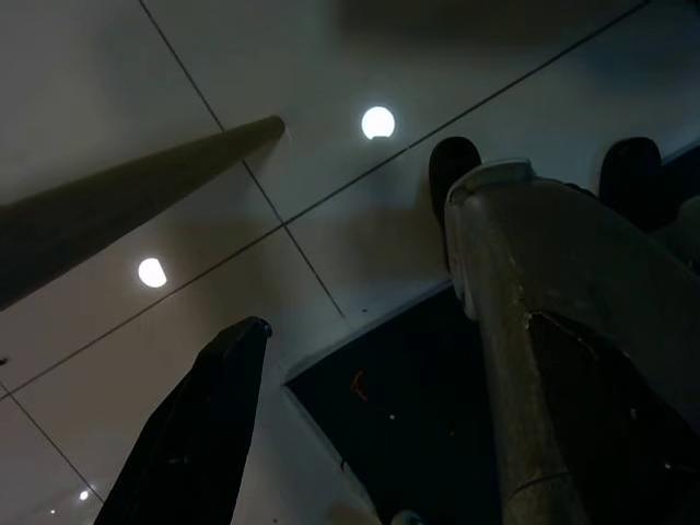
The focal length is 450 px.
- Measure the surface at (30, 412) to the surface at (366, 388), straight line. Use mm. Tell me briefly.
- roughly 561 millimeters
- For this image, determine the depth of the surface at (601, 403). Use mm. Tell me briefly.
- Depth: 80 millimeters.
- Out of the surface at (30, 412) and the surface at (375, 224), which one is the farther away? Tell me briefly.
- Looks like the surface at (30, 412).
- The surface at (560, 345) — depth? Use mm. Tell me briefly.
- Approximately 96 millimeters.
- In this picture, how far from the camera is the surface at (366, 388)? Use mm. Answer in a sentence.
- The depth is 689 millimeters.
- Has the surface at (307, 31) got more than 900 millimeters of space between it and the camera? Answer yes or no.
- no
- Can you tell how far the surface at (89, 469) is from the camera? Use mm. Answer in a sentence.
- That's 758 millimeters.
